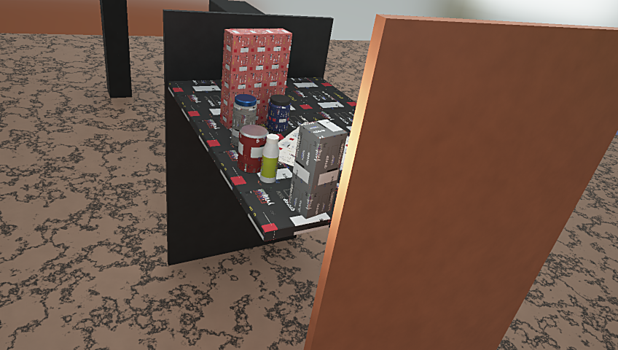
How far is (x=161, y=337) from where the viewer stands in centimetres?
174.1

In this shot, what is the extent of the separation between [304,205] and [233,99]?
1.568 feet

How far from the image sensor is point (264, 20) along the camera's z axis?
5.502 ft

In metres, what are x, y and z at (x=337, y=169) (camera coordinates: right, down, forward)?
(0.063, -0.012, 1.001)

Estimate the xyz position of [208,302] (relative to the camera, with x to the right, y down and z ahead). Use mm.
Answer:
(-435, 556, 1923)

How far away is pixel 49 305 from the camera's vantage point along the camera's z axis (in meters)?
1.792

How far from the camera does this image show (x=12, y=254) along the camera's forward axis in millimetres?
1991

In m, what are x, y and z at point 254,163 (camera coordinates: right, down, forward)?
(-0.140, -0.029, 1.139)

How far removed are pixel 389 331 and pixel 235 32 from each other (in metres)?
0.872

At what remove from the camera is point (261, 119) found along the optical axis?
1.417m

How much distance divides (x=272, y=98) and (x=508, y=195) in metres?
0.751

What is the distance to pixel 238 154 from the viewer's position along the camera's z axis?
1.149 metres

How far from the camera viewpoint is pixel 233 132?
1.250 m

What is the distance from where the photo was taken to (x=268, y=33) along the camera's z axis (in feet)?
4.212

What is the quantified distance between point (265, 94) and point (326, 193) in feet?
1.624

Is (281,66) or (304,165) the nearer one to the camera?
(304,165)

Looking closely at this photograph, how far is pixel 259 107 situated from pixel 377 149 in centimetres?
82.8

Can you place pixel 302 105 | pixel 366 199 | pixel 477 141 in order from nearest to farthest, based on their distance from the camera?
pixel 366 199 < pixel 477 141 < pixel 302 105

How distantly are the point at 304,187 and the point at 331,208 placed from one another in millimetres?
103

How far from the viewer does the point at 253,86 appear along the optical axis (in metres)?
1.339

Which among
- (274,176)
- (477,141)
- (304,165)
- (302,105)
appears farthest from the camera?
(302,105)

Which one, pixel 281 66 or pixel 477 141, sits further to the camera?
pixel 281 66

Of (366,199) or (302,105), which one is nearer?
(366,199)
